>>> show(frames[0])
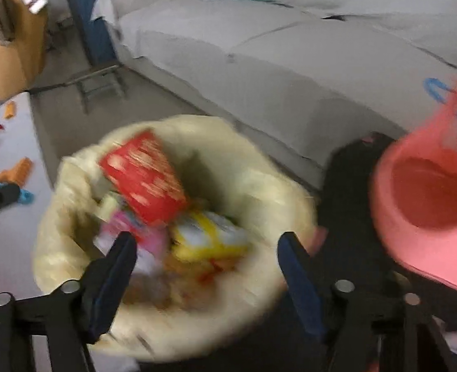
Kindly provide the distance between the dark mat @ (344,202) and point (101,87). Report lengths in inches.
62.3

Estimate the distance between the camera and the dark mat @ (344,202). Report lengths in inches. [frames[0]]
9.2

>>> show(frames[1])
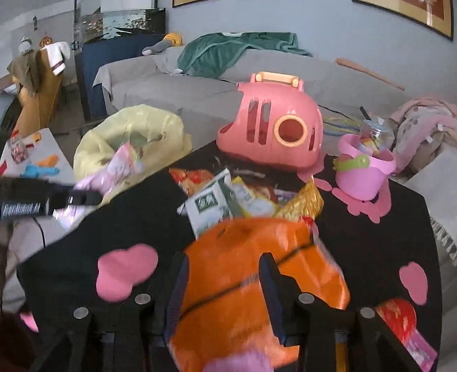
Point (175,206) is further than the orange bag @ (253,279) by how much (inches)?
6.8

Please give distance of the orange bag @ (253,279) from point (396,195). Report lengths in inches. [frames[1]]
16.0

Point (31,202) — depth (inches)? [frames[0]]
14.8

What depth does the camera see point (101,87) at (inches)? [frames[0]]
53.8

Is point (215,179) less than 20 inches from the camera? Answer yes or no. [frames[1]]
yes

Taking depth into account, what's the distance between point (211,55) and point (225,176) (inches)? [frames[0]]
26.8

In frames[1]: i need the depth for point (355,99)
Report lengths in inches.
37.3

